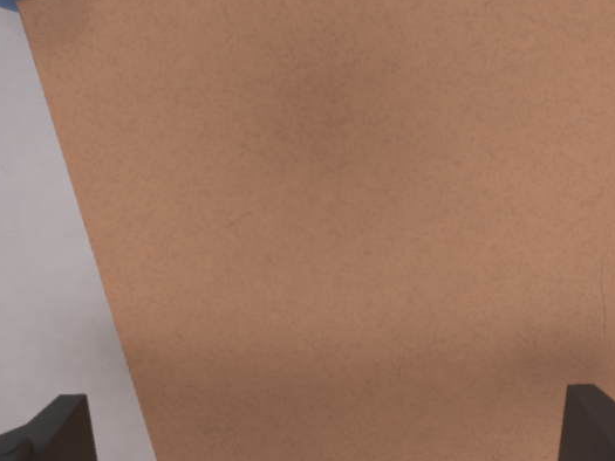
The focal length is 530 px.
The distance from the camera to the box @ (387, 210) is 14 centimeters.
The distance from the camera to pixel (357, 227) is 14 centimeters.
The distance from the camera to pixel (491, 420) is 15 centimeters.
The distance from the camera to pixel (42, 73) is 13 centimeters.
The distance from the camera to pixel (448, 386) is 15 centimeters.
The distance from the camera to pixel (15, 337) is 19 centimeters.
